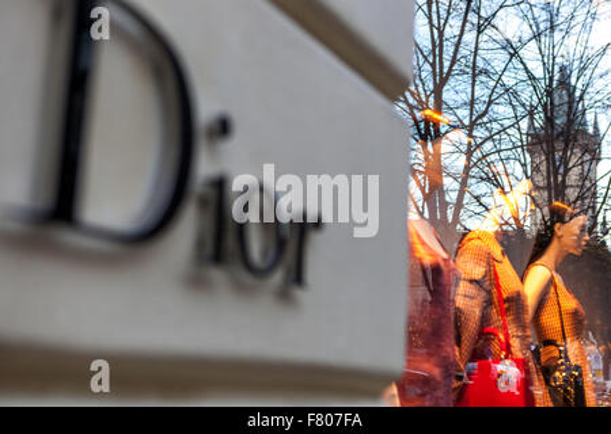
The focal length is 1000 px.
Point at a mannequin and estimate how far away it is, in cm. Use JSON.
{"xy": [486, 301], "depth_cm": 387.6}
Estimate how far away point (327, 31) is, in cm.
246.0
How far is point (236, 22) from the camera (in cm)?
221.1
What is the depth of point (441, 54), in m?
5.184
